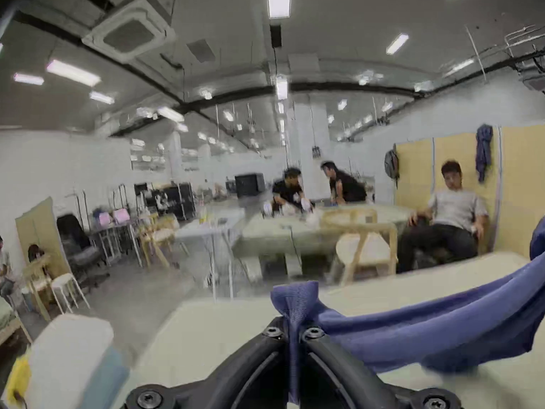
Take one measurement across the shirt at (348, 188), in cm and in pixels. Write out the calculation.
Real span ≈ 60.7 cm
Edges: (330, 179), (366, 197)
Span in the image = √((366 - 330)² + (197 - 179)²) = 40 px
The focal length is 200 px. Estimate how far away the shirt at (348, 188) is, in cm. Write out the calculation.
Distance from the camera = focal length · real span / span in the image = 200 · 60.7 / 40 = 303.5 cm
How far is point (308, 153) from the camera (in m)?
6.056
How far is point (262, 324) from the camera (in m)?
0.683
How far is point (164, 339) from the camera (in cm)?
57.9
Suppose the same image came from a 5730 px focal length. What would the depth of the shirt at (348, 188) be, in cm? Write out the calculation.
Distance from the camera = focal length · real span / span in the image = 5730 · 60.7 / 40 = 8695.3 cm
